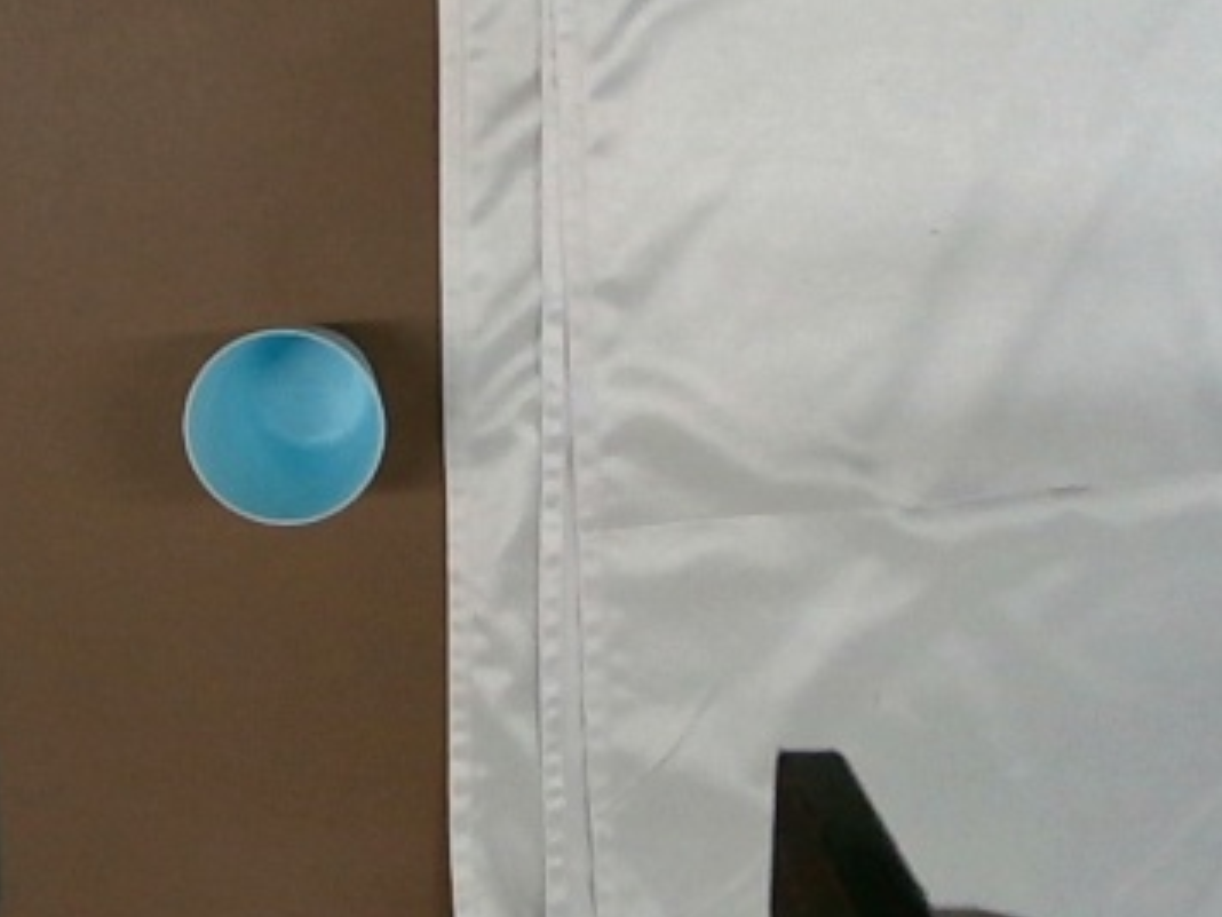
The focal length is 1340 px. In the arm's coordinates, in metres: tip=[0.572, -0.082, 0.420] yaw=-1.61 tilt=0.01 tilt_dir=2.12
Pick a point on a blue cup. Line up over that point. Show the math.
Blue cup: pixel (279, 410)
Going straight down, the gripper lands at: (455, 359)
Offset right in the picture ≈ -0.078 m
Offset up in the picture ≈ -0.021 m
Picture right, in the arm's axes = (cos(yaw), sin(yaw)) = (cos(-1.61), sin(-1.61)) = (-0.039, -0.999)
Picture up, in the arm's axes = (-sin(yaw), cos(yaw)) = (0.999, -0.039)
Move = offset right * picture right + offset up * picture up = -0.078 * (-0.039, -0.999) + (-0.021) * (0.999, -0.039) = (-0.018, 0.079) m
Goal = tip + move = (0.572, -0.082) + (-0.018, 0.079) = (0.554, -0.003) m
Distance to move = sqrt((-0.018)^2 + 0.079^2) = 0.081 m
Lined up before moving (within 0.02 m)? 0.081 >= 0.02, so no
